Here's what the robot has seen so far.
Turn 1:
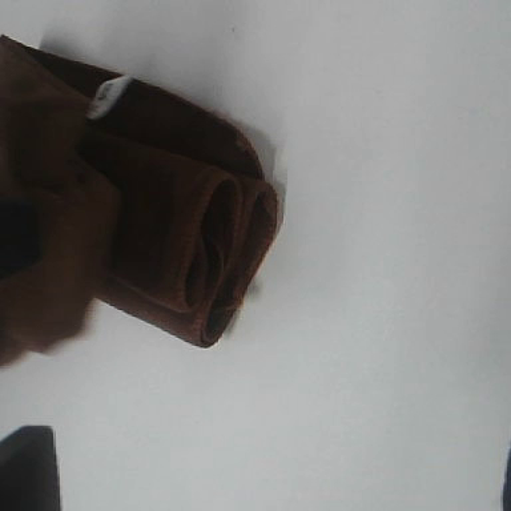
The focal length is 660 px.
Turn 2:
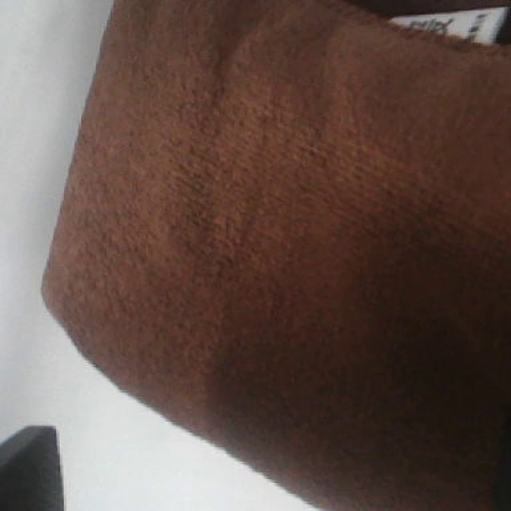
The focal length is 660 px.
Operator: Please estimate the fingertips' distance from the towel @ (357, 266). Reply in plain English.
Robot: The fingertips are 41 millimetres from the towel @ (357, 266).
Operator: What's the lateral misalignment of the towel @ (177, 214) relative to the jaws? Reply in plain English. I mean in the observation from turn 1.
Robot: Close to 37 millimetres left.
